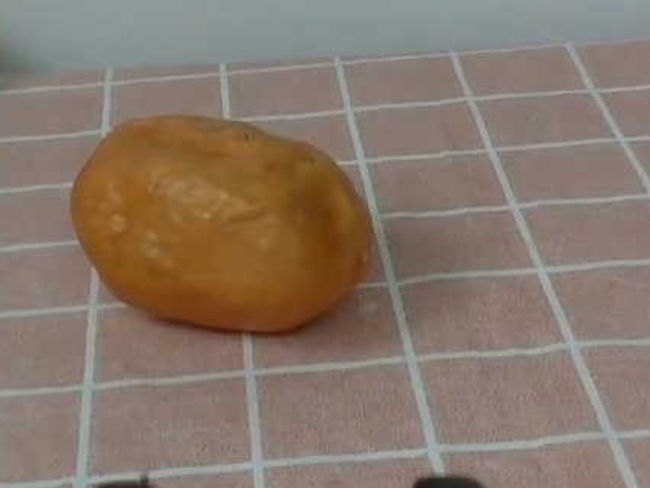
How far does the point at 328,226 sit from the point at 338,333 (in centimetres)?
3.9

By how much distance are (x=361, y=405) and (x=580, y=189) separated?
0.13 m

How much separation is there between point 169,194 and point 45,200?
10.1cm

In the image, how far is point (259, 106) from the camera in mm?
515

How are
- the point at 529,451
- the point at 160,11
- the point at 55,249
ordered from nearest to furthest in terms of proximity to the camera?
the point at 529,451 → the point at 55,249 → the point at 160,11

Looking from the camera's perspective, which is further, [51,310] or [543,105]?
[543,105]

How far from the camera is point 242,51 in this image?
562mm

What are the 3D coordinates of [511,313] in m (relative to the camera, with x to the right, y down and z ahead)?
(0.054, 0.020, 0.409)

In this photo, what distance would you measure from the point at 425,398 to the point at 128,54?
0.792ft

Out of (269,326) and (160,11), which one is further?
(160,11)

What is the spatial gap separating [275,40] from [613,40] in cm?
13.5

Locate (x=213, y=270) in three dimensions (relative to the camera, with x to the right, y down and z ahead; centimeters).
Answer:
(-3.0, 0.7, 37.8)

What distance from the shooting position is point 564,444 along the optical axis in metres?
0.36

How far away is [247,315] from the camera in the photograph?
0.39 m

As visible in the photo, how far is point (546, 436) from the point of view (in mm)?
366

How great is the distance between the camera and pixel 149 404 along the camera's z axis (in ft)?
1.24

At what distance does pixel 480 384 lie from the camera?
1.259ft

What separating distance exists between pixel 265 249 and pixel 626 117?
0.18 metres

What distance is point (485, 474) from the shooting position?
355mm

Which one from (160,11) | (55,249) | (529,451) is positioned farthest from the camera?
(160,11)

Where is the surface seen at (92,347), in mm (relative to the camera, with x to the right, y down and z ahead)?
(-67, 30, 398)

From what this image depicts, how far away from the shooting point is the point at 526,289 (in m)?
0.42

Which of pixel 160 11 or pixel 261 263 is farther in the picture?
pixel 160 11
